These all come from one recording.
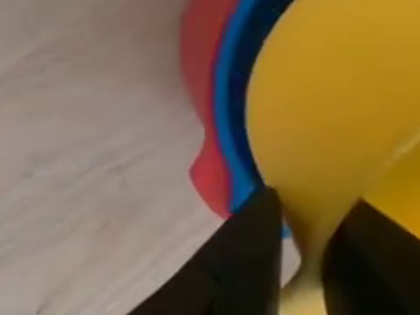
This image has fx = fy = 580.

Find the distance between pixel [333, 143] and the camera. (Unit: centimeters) 9.4 cm.
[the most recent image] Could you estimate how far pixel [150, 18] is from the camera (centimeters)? 16.9 cm.
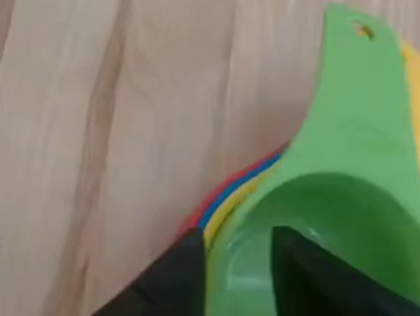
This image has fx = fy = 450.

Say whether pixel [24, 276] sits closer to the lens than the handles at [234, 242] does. No.
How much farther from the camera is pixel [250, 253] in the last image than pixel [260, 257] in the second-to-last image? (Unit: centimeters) 4.8 cm.
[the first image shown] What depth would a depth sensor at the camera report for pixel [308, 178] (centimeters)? 9.7 cm.
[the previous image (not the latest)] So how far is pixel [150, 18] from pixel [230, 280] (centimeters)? 11.6 cm.
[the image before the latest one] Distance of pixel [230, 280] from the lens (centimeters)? 6.9 cm.
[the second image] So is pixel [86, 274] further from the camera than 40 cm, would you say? No.
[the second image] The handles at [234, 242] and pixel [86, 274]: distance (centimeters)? 7.5 cm.
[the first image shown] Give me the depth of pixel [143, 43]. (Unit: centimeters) 17.1 cm.
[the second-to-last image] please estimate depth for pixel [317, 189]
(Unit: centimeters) 9.5 cm.
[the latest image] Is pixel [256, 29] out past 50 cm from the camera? No.
